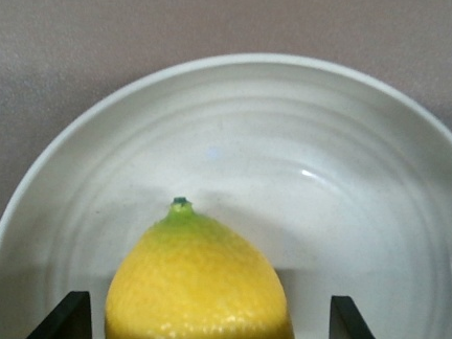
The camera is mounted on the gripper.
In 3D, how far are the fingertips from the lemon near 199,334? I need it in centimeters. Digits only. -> 5.0
